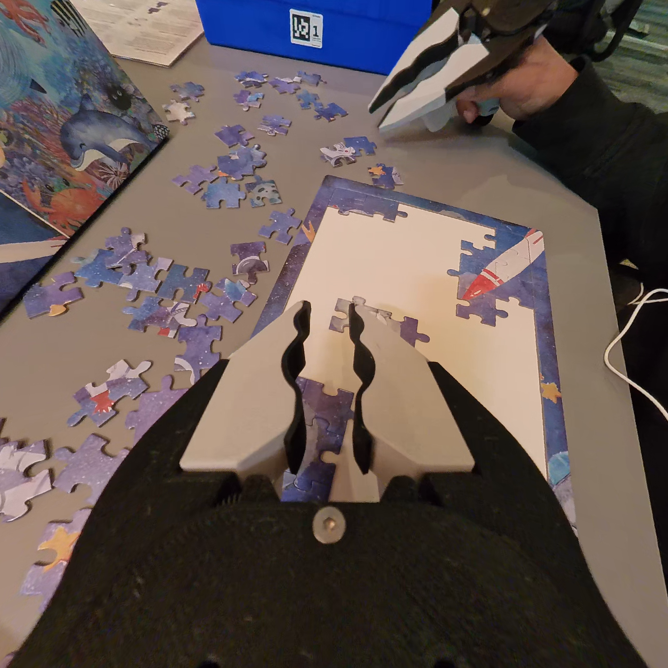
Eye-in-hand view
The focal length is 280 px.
Seen from the camera, the puzzle tray at pixel (x=278, y=289) lies at a depth of 21.3 centimetres.
Out of the blue bin at pixel (x=361, y=32) and the table at pixel (x=230, y=431), closest to the camera is the table.
In the real scene, the table at pixel (x=230, y=431) and the blue bin at pixel (x=361, y=32) are separated by 48.7 centimetres, point to point.
The distance from the camera to the spot at pixel (x=160, y=122) is 26.8 centimetres.
The depth of the spot at pixel (x=405, y=450) is 6.7 centimetres.
From the viewpoint of this photo, the spot at pixel (x=74, y=514) is 14.1 centimetres away.
The camera is separated from the spot at pixel (x=50, y=409) by 16.1 centimetres.
